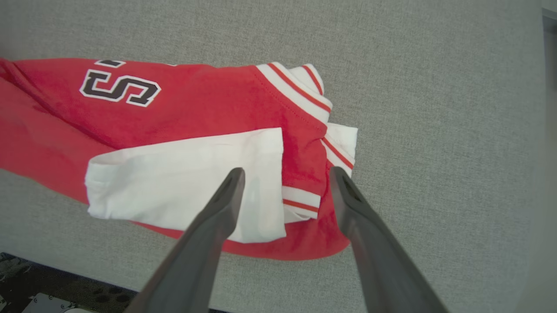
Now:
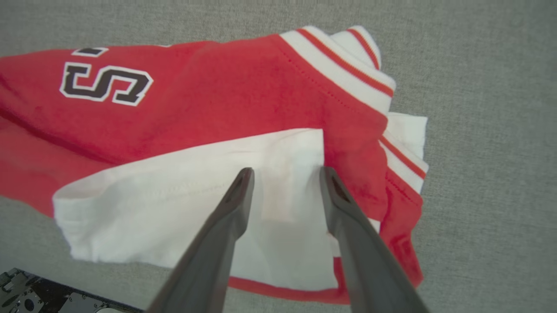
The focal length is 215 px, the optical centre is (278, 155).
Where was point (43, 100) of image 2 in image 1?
[63, 97]
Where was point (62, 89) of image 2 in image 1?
[82, 90]
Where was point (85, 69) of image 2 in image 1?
[105, 76]
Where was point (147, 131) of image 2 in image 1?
[151, 126]
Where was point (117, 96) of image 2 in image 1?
[131, 99]
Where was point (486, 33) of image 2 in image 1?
[401, 73]
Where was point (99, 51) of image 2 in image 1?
[118, 63]
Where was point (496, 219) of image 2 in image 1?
[409, 204]
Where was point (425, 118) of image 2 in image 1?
[357, 129]
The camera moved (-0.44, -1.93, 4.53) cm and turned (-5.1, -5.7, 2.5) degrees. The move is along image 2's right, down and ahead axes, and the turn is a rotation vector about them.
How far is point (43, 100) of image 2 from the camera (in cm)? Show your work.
In image 1: (63, 97)
Lens distortion: too large to triangulate
Estimated depth ≈ 13.3 cm
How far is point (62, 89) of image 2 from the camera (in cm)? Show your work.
In image 1: (82, 90)
Lens distortion: too large to triangulate
Estimated depth ≈ 13.3 cm
